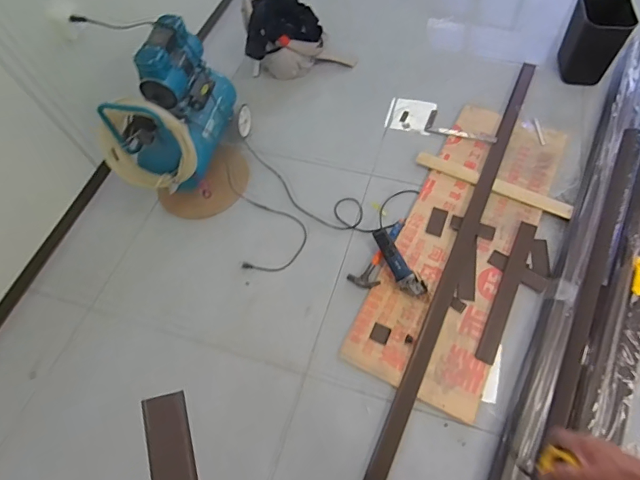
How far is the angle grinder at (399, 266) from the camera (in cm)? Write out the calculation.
Endpoints: (374, 231), (419, 296)
True size ≈ 27.0 cm
Apparent size = √((419 - 374)² + (296 - 231)²) = 79 px
Focal length ≈ 430 px
Depth = focal length · true size / apparent size = 430 · 27.0 / 79 = 147.0 cm
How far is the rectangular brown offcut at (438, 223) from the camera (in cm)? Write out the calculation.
Endpoints: (441, 208), (432, 235)
True size ≈ 10.4 cm
Apparent size = √((441 - 432)² + (235 - 208)²) = 28 px
Depth = focal length · true size / apparent size = 430 · 10.4 / 28 = 159.7 cm
